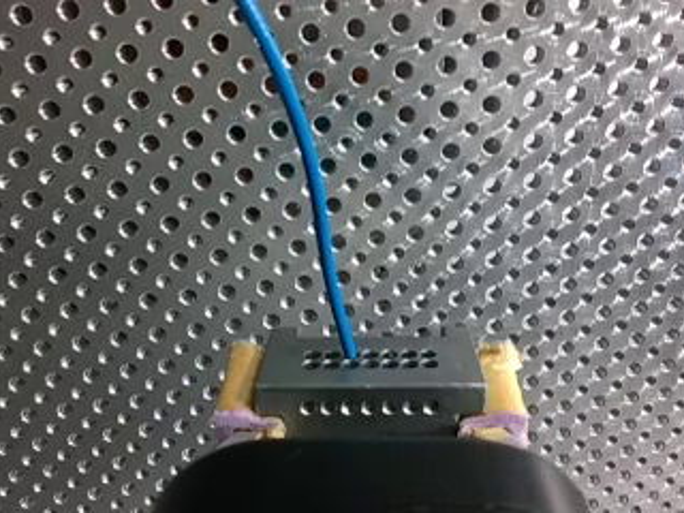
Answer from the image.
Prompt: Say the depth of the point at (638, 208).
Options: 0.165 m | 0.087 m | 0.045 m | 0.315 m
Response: 0.315 m

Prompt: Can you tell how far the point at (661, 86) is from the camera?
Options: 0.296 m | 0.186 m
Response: 0.296 m

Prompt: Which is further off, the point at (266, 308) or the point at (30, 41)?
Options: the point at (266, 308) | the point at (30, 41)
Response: the point at (266, 308)

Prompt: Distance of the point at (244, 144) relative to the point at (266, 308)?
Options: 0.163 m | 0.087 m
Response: 0.087 m

